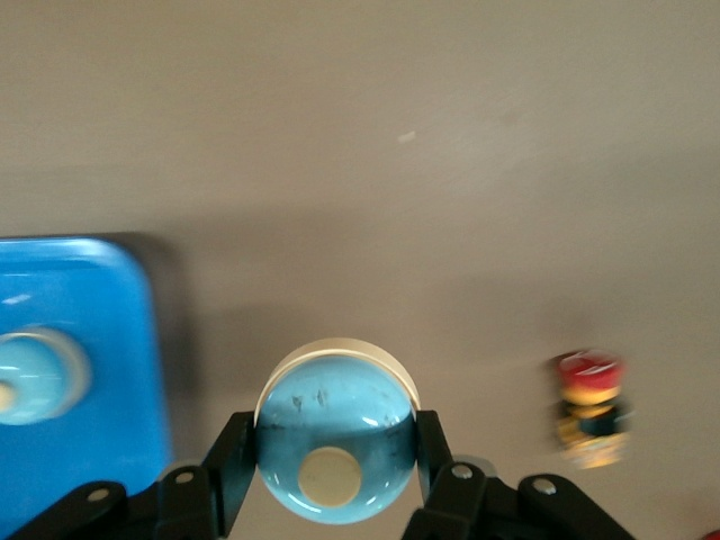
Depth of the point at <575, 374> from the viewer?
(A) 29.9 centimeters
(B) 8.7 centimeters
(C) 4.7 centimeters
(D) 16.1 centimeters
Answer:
A
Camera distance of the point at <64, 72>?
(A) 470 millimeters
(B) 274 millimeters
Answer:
B
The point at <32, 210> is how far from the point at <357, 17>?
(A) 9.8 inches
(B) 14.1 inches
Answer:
A
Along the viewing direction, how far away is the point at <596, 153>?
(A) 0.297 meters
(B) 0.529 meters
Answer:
A
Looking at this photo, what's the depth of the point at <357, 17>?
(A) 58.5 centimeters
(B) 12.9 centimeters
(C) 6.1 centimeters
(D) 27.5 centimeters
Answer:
D
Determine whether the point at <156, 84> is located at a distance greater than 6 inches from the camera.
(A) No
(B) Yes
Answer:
B
